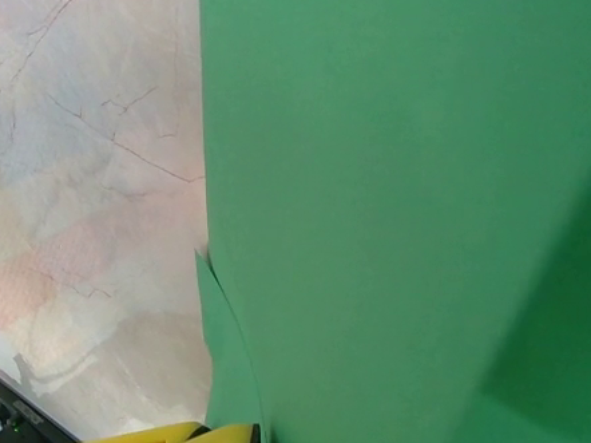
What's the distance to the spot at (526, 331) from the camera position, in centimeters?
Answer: 8.6 cm.
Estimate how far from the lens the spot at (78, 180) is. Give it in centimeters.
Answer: 17.0 cm.
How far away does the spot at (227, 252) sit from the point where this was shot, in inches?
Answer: 5.2 in.
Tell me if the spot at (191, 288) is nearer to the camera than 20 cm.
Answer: Yep.
